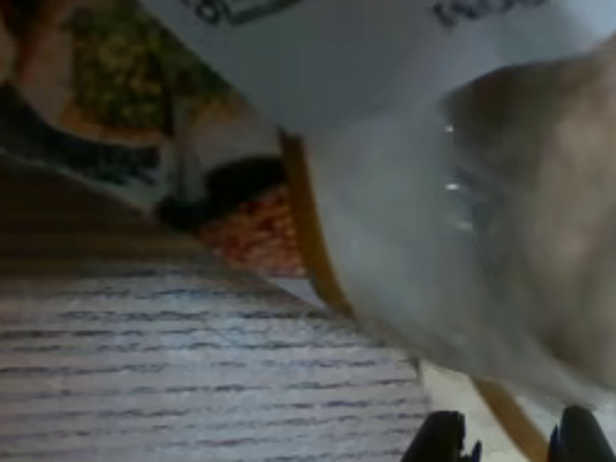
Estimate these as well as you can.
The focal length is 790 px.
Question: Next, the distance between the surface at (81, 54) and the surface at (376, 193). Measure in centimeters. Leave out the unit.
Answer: 3.4

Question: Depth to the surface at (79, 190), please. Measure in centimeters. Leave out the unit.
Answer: 8.9

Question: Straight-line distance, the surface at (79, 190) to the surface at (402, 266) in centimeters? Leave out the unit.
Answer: 3.6

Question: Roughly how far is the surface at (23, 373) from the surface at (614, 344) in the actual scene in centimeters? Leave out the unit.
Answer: 7.3

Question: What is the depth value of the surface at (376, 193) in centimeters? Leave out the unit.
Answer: 9.1

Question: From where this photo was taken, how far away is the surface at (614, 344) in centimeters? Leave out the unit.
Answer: 10.3

